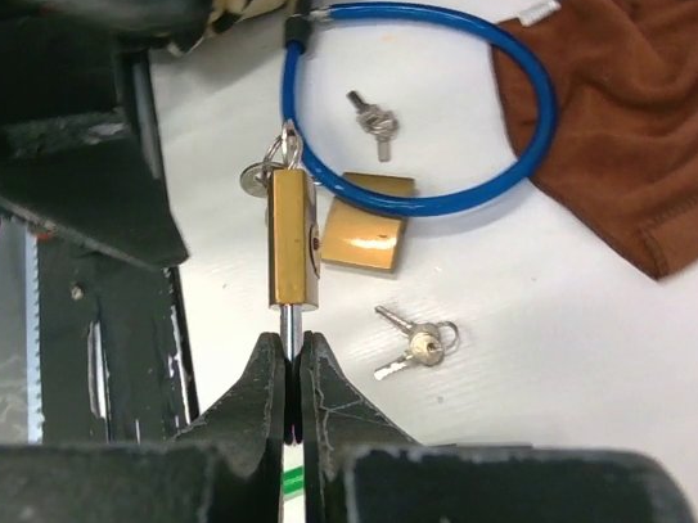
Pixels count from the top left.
Q: Is pixel column 384, row 112 out past 800 mm from the camera? True or false?
A: False.
Q: Range to pixel column 323, row 100? No need to be exact.
A: 433 mm.
Q: Pixel column 260, row 496 and pixel column 316, row 431: how much farther off is the second one? No need to be exact.
A: 36 mm.
Q: How much distance separates the camera from pixel column 670, row 312? No need to be exact.
A: 318 mm.
Q: Pixel column 179, row 139 is less than 700 mm from camera, true? True or false?
A: True.
